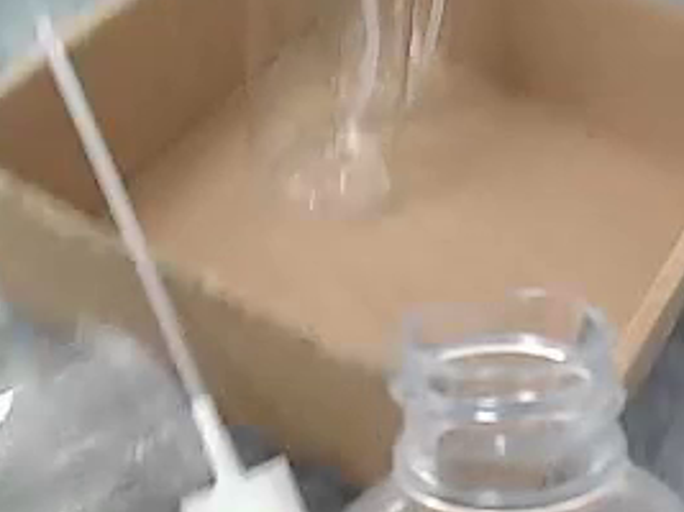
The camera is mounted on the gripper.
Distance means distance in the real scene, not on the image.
- the spot at [134, 93] → the spot at [183, 277] length: 8.5 centimeters
- Euclidean the spot at [587, 185]–the spot at [659, 167]: 2.6 centimeters
- the spot at [183, 277] camera distance: 24.8 centimeters
